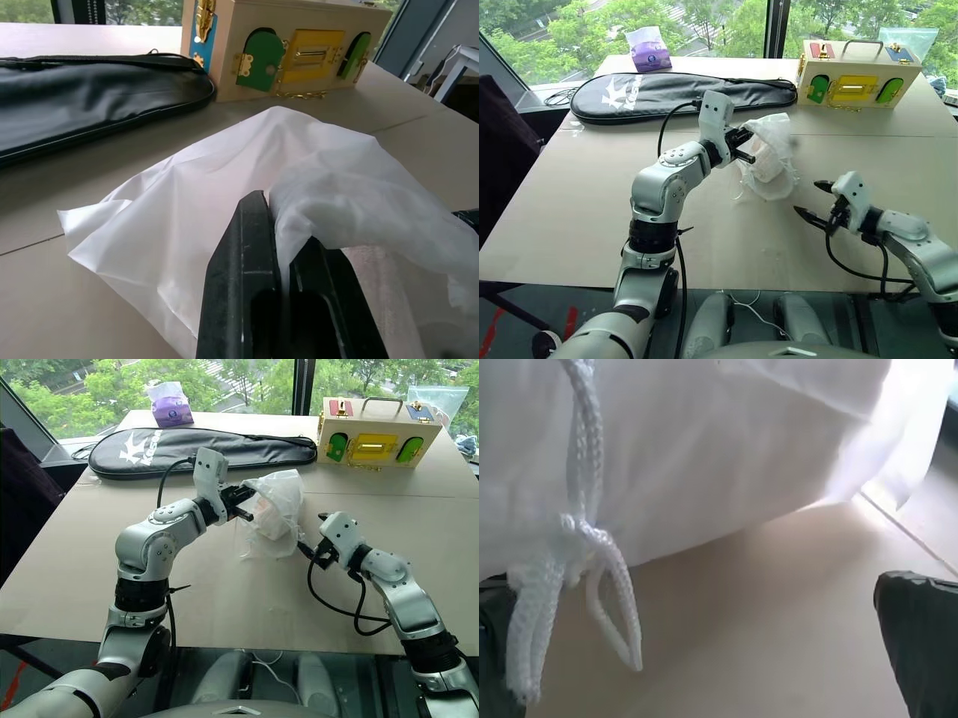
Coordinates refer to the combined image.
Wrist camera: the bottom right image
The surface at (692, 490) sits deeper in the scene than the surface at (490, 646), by 77 millimeters.
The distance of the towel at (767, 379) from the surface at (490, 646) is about 110 millimeters.
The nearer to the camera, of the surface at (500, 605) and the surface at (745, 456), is the surface at (500, 605).
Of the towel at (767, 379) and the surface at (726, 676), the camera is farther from the surface at (726, 676).
